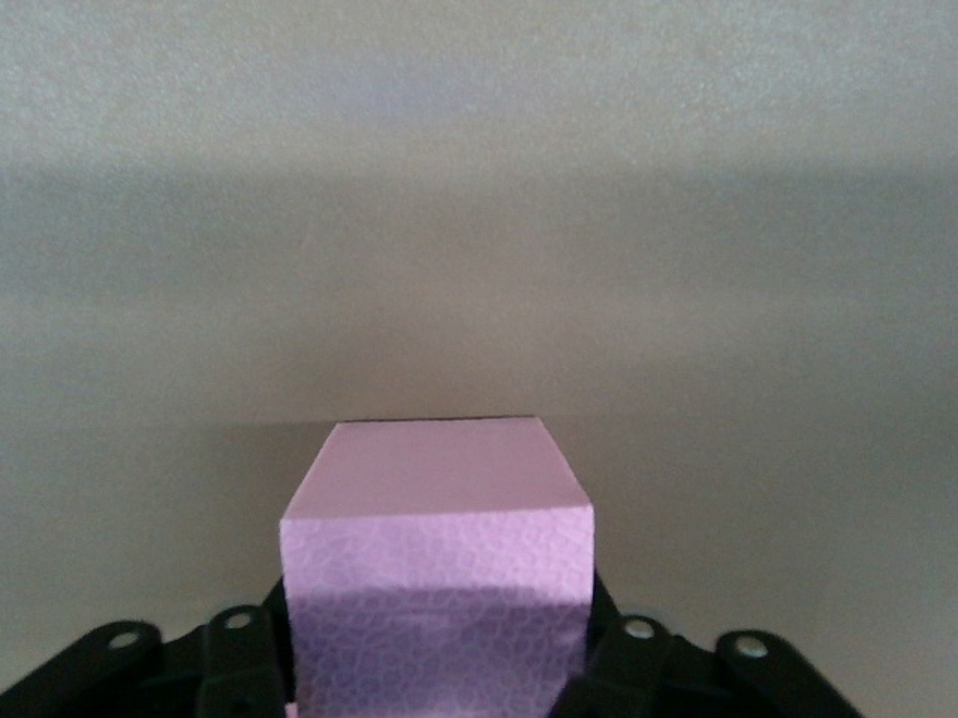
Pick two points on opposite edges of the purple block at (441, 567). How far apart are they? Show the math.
True size ≈ 5.9 cm
Opposite edges: (285, 567), (592, 567)
Size in pixels = 592 - 285 = 307 px
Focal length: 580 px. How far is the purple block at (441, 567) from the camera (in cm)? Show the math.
Distance = focal length · true size / size in pixels = 580 · 5.9 / 307 = 11.1 cm
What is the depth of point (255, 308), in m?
0.151
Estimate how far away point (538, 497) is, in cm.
11.7
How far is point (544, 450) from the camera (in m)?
0.141
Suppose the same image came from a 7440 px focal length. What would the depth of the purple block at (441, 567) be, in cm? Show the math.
Distance = focal length · true size / size in pixels = 7440 · 5.9 / 307 = 143.0 cm
